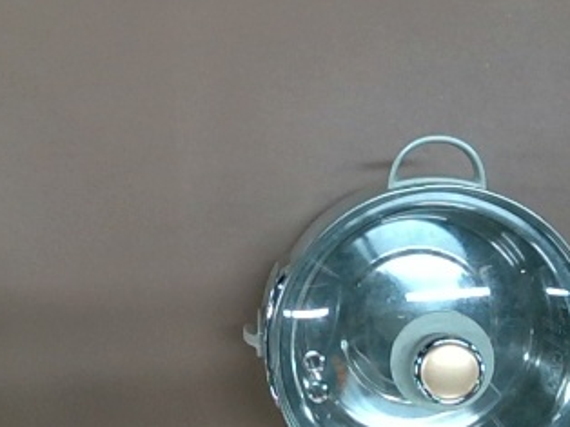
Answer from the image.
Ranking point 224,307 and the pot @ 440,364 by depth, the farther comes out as point 224,307.
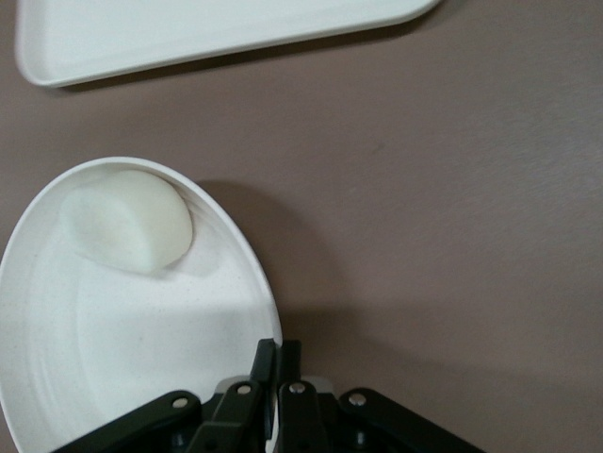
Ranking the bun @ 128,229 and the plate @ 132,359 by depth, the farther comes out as the plate.
